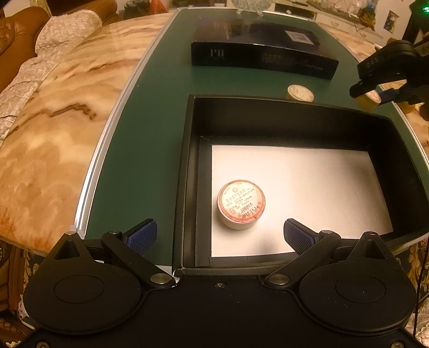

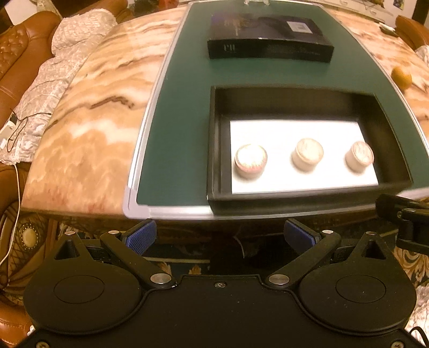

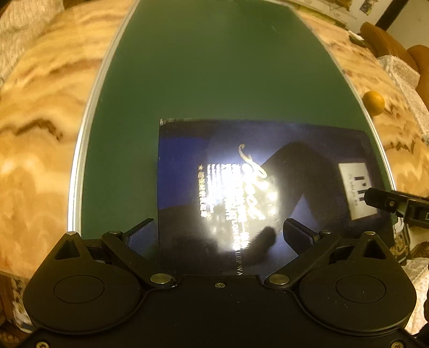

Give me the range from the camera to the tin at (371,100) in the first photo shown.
20.0 cm
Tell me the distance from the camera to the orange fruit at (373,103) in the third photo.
35.3 cm
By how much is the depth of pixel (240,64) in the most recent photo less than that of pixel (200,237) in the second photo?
20.4 cm
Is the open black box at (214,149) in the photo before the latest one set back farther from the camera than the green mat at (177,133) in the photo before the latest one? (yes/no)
No
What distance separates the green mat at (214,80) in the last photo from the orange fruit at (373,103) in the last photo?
37.8 cm
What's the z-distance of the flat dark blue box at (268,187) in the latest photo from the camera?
16.4 cm
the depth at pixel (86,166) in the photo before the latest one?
30.6 cm
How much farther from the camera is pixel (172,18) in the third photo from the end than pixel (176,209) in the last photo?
32.6 cm
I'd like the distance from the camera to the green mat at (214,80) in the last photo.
30.5 cm
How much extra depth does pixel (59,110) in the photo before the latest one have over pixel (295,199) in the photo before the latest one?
21.0 cm
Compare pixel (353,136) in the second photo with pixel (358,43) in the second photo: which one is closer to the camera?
Pixel (353,136) in the second photo
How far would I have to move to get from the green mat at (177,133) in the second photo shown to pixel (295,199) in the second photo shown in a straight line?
19.7 cm
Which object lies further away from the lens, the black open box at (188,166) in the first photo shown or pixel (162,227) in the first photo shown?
Pixel (162,227) in the first photo shown
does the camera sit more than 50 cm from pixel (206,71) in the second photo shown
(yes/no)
No
